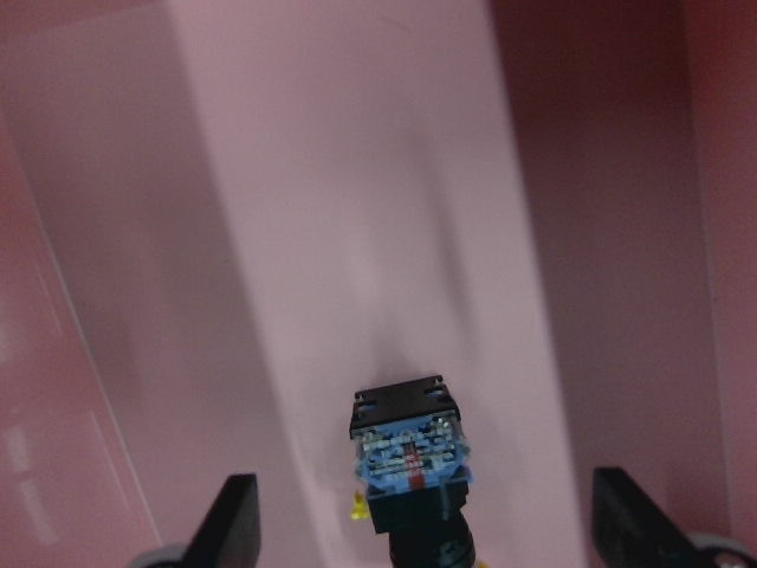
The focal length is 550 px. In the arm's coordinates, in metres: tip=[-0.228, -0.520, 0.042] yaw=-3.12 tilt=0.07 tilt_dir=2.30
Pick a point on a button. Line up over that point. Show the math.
Button: pixel (409, 468)
Spot straight below the gripper: (418, 471)
Gap right in the image ≈ -0.003 m
Gap up in the image ≈ 0.001 m
Image right, in the arm's axes = (cos(yaw), sin(yaw)) = (cos(-3.12), sin(-3.12)) = (-1.000, -0.022)
Image up, in the arm's axes = (-sin(yaw), cos(yaw)) = (0.022, -1.000)
Move = gap right × image right + gap up × image up = -0.003 × (-1.000, -0.022) + 0.001 × (0.022, -1.000) = (0.003, -0.001) m
New position = tip + move = (-0.228, -0.520) + (0.003, -0.001) = (-0.225, -0.521) m
Length of the move = √(0.003² + (-0.001)²) = 0.003 m
Already lined up (within 0.02 m)? 0.003 < 0.02, so yes
